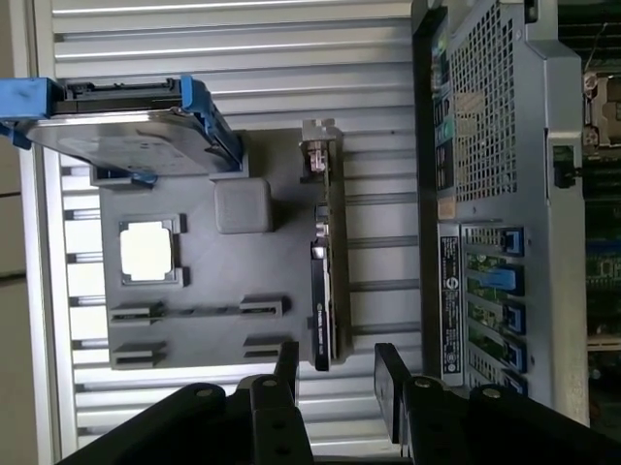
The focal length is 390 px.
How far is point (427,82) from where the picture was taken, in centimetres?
32 cm

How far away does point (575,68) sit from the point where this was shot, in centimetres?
17 cm

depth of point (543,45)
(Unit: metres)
0.18 m

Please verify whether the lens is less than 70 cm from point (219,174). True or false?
True

